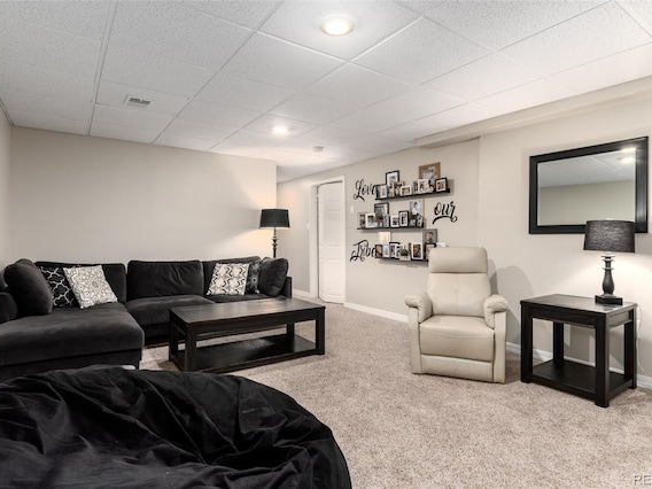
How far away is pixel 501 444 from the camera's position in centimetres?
209

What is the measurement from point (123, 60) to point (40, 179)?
8.23 ft

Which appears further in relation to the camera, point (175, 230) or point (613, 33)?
point (175, 230)

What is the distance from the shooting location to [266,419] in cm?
141

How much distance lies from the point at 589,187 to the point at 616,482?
91.7 inches

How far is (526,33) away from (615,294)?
7.17 ft

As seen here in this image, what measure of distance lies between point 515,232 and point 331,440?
3.18 metres

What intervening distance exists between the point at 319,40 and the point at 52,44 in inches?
64.1

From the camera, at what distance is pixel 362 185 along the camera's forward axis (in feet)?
19.0

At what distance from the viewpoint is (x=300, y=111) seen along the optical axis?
3595mm

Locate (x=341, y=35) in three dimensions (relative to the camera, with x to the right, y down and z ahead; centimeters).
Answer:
(9, -120, 222)

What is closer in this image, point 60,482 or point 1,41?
point 60,482

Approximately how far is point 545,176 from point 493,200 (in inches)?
22.7

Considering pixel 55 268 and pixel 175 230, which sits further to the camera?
pixel 175 230

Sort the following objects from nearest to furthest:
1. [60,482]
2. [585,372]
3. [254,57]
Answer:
[60,482] → [254,57] → [585,372]

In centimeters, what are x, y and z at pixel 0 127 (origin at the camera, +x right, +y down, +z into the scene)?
(-290, -104, 357)

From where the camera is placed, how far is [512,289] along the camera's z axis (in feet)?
12.5

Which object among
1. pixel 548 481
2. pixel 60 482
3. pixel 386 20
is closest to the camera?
pixel 60 482

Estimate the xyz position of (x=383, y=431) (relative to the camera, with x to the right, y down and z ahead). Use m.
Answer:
(0.34, 1.09, 2.25)

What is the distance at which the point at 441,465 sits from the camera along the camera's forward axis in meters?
1.91

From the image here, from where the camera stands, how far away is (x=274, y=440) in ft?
4.26

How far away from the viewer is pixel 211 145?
4978 millimetres

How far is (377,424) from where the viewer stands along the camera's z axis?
7.66 feet
